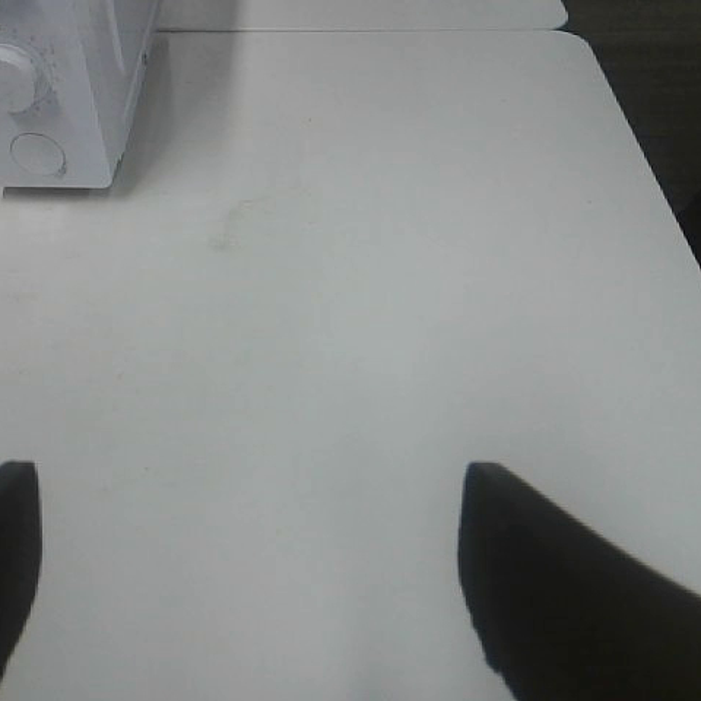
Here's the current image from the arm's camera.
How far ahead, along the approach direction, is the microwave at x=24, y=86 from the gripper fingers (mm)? Close to 367 mm.
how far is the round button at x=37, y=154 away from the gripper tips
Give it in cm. 43.5 cm, roughly.
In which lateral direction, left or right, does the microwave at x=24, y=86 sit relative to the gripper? Left!
